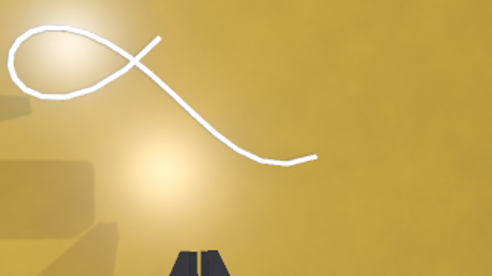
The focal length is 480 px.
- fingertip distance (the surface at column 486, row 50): 36.4 centimeters
